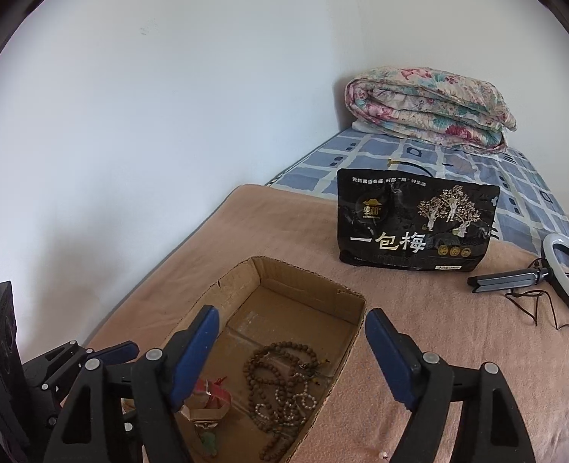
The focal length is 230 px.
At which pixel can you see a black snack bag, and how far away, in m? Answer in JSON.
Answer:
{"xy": [417, 224], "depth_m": 0.282}

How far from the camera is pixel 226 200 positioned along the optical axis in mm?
538

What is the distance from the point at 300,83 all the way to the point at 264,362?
0.76 m

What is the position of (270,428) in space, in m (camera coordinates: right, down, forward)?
(-0.016, 0.201, 0.177)

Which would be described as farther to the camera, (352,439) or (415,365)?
(352,439)

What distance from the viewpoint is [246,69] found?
0.47 metres

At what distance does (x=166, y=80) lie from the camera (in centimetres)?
32.7

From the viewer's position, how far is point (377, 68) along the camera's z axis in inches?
28.63

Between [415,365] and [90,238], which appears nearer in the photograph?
[415,365]

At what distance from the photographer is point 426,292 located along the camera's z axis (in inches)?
11.16

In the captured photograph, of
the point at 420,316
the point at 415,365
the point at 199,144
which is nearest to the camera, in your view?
the point at 415,365

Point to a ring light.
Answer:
[561, 275]

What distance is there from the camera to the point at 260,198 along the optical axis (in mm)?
523

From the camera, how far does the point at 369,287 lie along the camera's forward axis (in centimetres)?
31.1

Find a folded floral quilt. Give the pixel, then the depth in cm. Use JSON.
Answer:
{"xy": [428, 110], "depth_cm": 70.4}

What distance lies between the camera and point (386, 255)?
0.32m

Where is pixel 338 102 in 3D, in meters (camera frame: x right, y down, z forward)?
(0.235, -0.573, 0.902)

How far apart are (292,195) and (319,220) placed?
0.11 m

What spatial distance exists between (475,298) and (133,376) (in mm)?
391

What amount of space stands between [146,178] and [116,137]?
10.0 cm
